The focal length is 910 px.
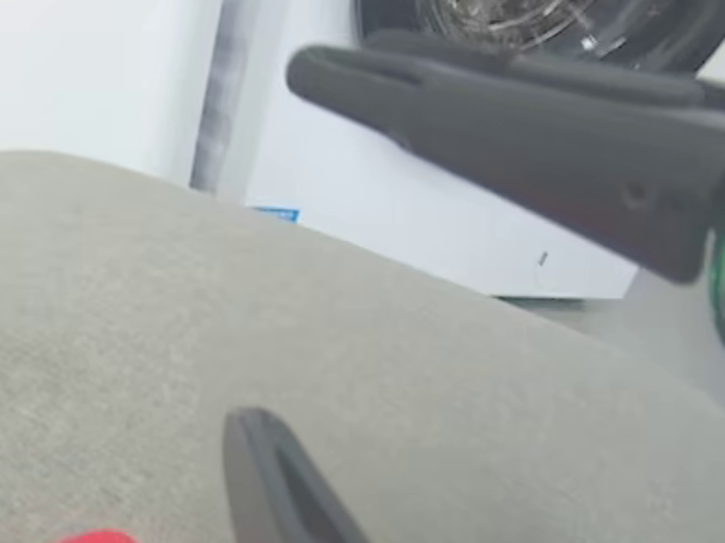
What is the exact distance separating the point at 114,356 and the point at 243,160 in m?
0.940

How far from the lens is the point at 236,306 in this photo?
452mm

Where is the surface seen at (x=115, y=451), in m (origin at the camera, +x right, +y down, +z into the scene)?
(-0.086, 0.064, 0.316)

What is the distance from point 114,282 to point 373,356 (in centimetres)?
12.9

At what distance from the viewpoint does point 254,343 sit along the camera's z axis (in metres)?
0.420

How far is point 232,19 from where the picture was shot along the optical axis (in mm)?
1235

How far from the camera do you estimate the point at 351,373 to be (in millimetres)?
423

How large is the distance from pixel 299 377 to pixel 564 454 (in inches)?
4.40

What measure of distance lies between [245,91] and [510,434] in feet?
3.046

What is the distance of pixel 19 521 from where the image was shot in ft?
0.874

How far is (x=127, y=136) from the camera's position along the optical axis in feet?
3.559

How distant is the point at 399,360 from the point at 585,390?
87 mm

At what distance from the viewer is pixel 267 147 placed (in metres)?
1.271

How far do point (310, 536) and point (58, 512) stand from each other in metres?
0.220

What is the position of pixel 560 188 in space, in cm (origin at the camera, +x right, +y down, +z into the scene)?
(3.2, -1.4, 17.6)

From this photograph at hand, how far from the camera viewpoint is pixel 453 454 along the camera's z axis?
0.387 m

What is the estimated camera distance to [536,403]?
44.6 centimetres

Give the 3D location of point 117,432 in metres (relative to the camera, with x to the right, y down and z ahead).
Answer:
(-0.088, 0.059, 0.325)
